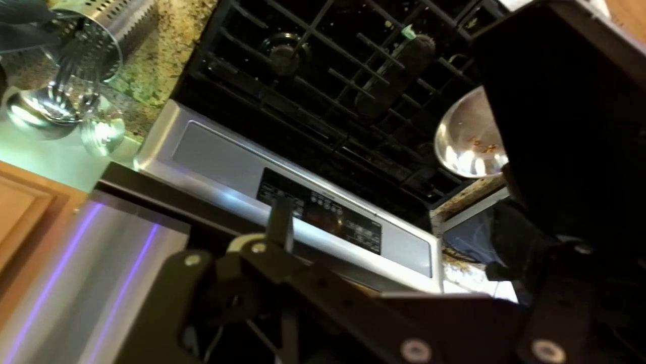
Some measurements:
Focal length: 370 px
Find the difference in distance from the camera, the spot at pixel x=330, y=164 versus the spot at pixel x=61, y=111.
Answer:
0.339m
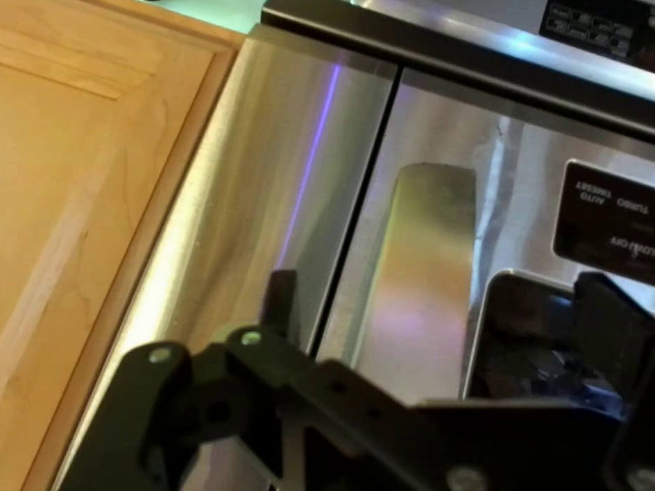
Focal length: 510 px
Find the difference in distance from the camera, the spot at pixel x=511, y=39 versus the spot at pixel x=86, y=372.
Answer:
0.321m
